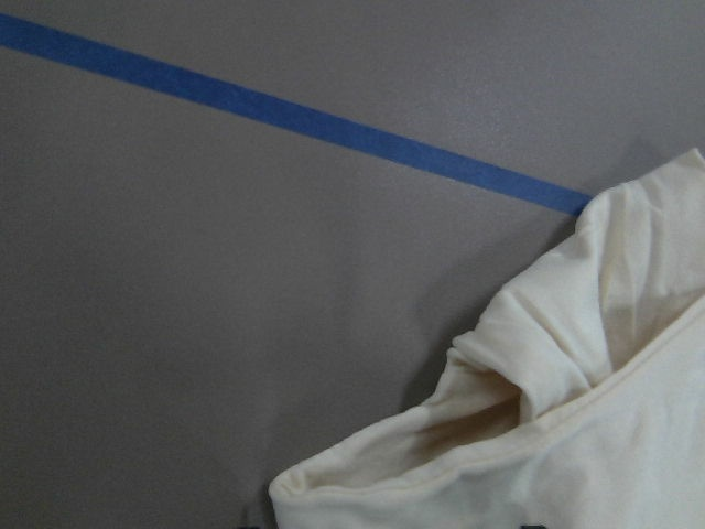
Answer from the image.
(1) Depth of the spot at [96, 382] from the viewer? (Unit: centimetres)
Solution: ~14.6 centimeters
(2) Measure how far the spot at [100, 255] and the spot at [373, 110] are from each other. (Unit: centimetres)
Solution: ~10.2 centimeters
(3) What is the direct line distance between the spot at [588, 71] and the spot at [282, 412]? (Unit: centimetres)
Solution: ~18.3 centimeters
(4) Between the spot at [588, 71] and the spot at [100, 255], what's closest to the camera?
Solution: the spot at [100, 255]
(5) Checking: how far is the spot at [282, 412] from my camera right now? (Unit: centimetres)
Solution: ~15.8 centimeters
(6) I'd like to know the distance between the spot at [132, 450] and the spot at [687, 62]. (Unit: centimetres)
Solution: ~27.4 centimeters
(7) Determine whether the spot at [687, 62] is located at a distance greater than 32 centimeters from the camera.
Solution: no
